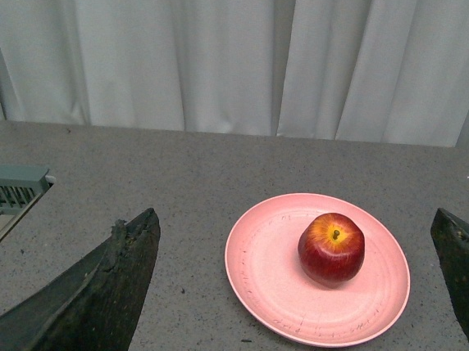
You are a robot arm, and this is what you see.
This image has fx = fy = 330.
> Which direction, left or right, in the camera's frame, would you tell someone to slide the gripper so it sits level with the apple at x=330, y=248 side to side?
Right.
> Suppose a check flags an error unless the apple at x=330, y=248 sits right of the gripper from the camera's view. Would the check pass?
Yes.
